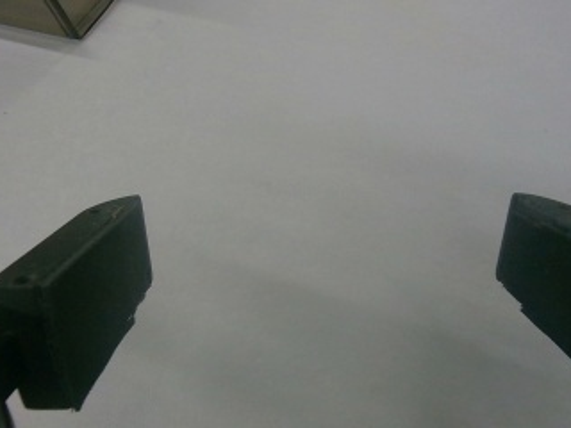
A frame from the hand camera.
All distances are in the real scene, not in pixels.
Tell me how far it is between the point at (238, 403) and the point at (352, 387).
33 mm
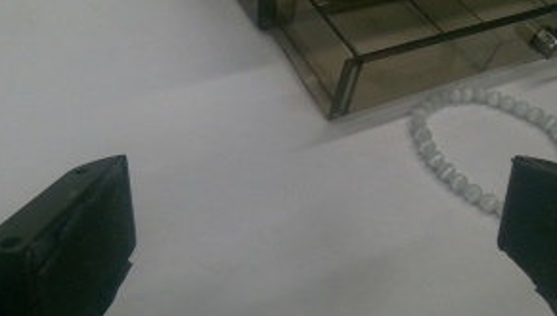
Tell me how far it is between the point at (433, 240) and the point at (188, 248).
78 mm
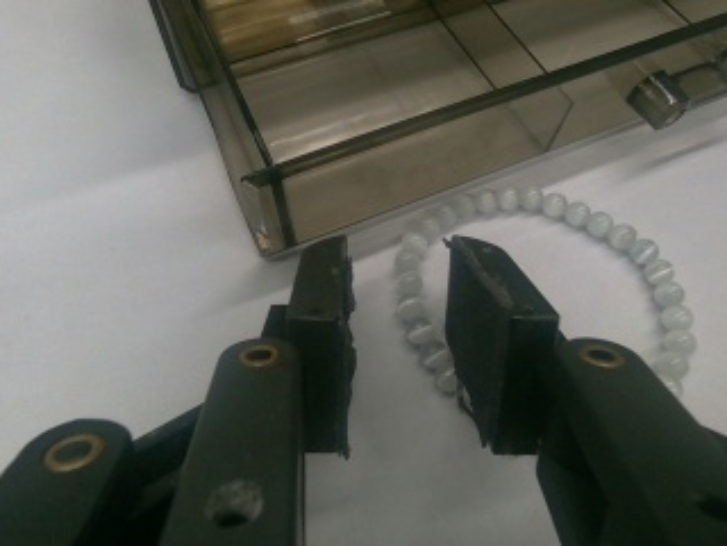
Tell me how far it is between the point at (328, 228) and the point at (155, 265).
42 mm
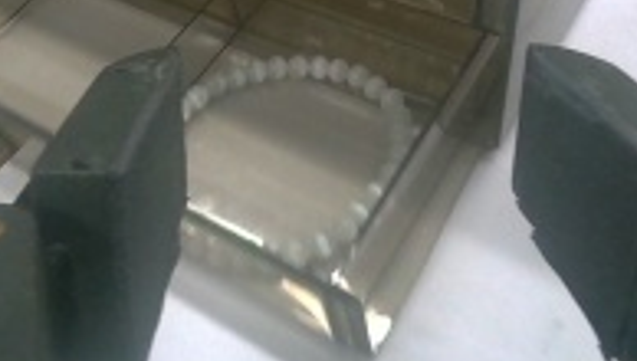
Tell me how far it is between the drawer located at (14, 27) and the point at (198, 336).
122 mm
